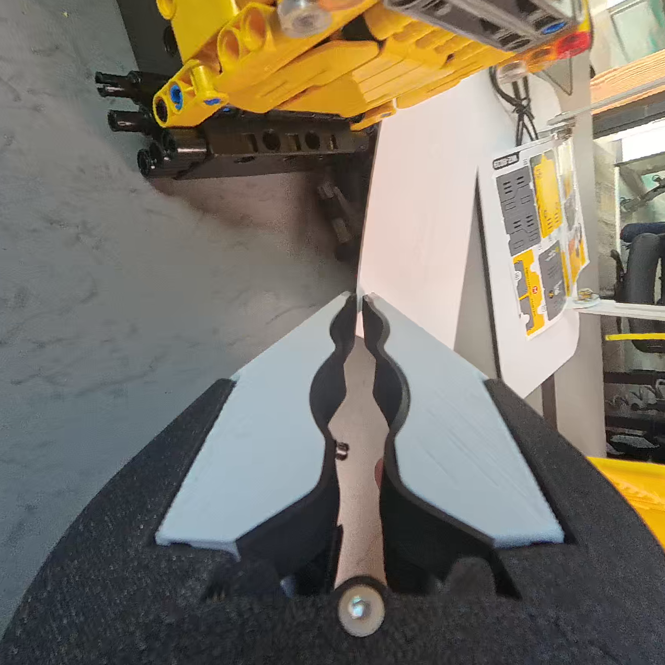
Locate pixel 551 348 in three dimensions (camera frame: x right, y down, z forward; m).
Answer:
(0.177, 0.013, 0.321)

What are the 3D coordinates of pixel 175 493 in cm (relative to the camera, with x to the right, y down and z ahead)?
(-2.5, 2.7, 7.2)

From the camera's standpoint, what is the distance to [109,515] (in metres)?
0.069

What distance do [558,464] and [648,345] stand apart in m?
2.281

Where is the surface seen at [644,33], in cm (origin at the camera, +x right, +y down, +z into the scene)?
(281.4, -267.0, 356.8)

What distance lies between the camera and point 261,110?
10.8cm

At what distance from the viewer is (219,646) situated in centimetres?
4.9

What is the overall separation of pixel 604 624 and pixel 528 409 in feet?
0.131

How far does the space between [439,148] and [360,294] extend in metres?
0.100

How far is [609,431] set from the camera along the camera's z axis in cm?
197.8

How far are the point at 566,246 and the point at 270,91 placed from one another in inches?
12.18

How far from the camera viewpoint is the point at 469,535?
6.2 centimetres

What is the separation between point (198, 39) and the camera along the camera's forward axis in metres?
0.089

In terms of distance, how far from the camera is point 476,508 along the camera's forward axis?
0.066 metres

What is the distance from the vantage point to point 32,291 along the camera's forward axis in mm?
107

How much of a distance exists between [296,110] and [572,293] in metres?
0.307

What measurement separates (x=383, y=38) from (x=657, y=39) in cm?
570.2

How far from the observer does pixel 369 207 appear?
0.174 metres
